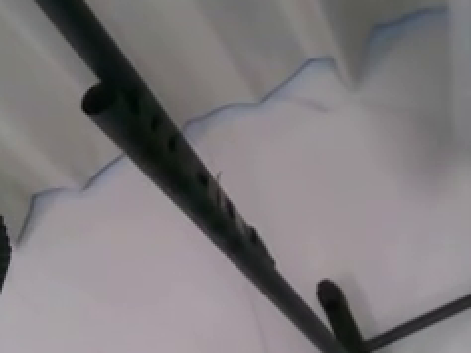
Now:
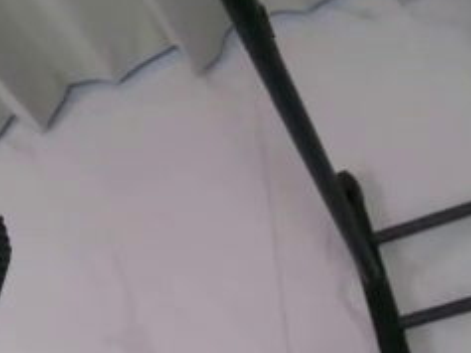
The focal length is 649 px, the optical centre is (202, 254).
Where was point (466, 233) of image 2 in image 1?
[450, 332]
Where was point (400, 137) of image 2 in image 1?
[372, 234]
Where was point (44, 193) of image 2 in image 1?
[26, 316]
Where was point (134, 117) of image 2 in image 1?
[104, 228]
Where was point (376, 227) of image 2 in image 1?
[365, 335]
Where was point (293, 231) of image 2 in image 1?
[284, 341]
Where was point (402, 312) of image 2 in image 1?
out of view
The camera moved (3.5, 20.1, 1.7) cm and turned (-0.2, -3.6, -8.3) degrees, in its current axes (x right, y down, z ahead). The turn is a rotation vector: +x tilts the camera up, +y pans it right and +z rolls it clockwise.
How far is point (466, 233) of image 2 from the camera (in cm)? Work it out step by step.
Same point in image 1: (450, 332)
Lens distortion: small
Corrected for the turn = (450, 332) rotated by (0.2, 3.6, 8.3) degrees = (483, 371)
Shift in y = 371 − 233 = 138 px
Pixels from centre = 371 − 254 = 117 px
Depth = (focal length × move down − pixels from centre × move ahead) / shift = (649 × 20.1 − 117 × 1.7) / 138 = (13044.9 − 198.9) / 138 = 12846 / 138 = 93.1 cm
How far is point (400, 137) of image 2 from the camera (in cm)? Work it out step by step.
Same point in image 1: (372, 234)
Lens distortion: small
Corrected for the turn = (372, 234) rotated by (0.2, 3.6, 8.3) degrees = (418, 260)
Shift in y = 260 − 137 = 123 px
Pixels from centre = 260 − 254 = 6 px
Depth = (focal length × move down − pixels from centre × move ahead) / shift = (649 × 20.1 − 6 × 1.7) / 123 = (13044.9 − 10.2) / 123 = 13034.7 / 123 = 106.0 cm
